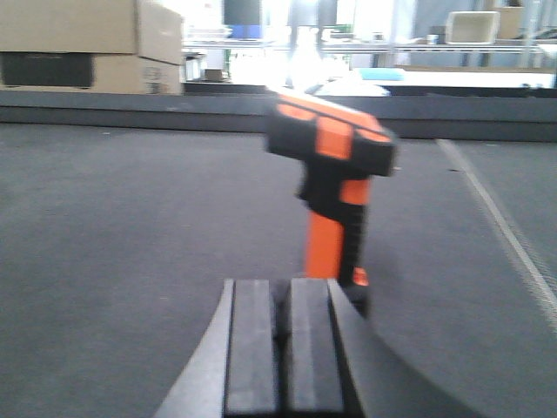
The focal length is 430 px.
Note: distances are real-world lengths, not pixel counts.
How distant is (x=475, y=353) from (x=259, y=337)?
0.955ft

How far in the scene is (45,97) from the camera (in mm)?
1052

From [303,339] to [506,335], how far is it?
31.6 cm

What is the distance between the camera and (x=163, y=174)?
71.4 centimetres

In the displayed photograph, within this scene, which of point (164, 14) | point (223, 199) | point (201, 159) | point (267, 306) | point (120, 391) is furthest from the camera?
point (164, 14)

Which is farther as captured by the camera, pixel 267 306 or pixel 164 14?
pixel 164 14

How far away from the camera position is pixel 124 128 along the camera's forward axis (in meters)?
1.044

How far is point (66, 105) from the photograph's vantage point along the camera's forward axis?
41.44 inches

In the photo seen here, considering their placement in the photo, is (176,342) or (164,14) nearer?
(176,342)

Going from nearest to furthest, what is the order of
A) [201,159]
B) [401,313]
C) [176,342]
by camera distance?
[176,342] < [401,313] < [201,159]

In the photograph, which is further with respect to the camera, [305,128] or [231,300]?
[305,128]

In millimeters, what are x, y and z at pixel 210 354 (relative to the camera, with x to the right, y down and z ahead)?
(-14, 33, 89)

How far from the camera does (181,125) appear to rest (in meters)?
1.015

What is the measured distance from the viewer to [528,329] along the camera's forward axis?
351 millimetres

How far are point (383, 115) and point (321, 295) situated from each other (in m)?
0.852

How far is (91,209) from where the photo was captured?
0.583 meters

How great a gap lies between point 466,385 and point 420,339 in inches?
1.93

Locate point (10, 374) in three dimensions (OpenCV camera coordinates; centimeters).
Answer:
(-18.9, 12.8, 30.7)

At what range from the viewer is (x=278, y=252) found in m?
0.463

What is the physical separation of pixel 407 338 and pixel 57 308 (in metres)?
0.297

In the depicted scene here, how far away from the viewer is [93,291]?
0.402 m

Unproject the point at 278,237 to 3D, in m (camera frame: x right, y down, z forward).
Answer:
(0.000, 0.050, 0.497)

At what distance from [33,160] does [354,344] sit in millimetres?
852
